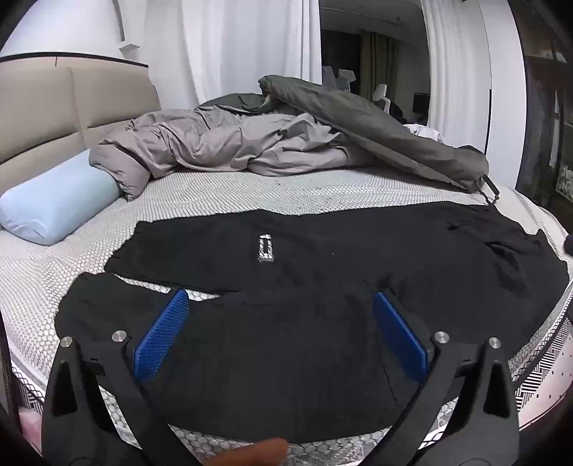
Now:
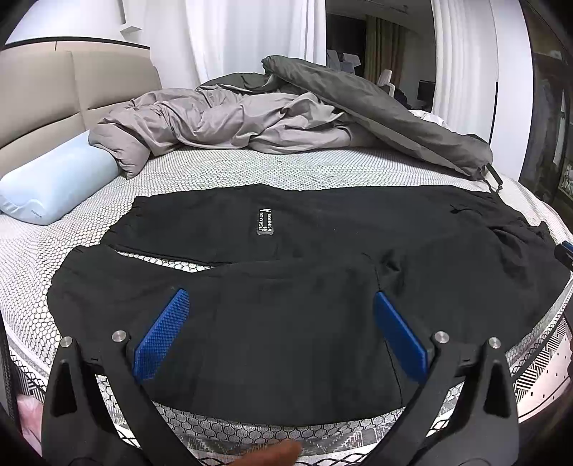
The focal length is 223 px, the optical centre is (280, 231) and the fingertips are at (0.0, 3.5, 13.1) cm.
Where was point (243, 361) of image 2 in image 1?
[246, 385]
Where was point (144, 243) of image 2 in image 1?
[148, 270]
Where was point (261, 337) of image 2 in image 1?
[264, 363]
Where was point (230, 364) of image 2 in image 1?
[233, 388]
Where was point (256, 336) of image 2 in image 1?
[258, 362]
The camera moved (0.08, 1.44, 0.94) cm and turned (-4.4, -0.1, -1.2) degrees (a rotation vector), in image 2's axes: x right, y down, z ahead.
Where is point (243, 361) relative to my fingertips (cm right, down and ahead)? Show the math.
Same point in image 1: (246, 385)
Lens distortion: too large to triangulate
Depth by eye ~ 15.5 cm
Right of the camera ~ -3.0 cm
Down from the camera ~ 10.4 cm
From the fingertips = (right, down, depth) - fingertips = (-3.0, 10.4, 15.5) - (0.0, 3.5, 13.1) = (-3.0, 6.9, 2.4) cm
Between the fingers? no
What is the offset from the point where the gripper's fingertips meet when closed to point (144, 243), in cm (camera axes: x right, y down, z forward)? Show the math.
Same point in image 1: (148, 270)
Lens distortion: too large to triangulate
Depth by eye ~ 29.8 cm
Right of the camera ~ -21.0 cm
Down from the camera ~ 1.8 cm
From the fingertips = (right, down, depth) - fingertips = (-21.0, 1.8, 29.8) - (0.0, 3.5, 13.1) = (-21.0, -1.7, 16.7) cm
Between the fingers? no
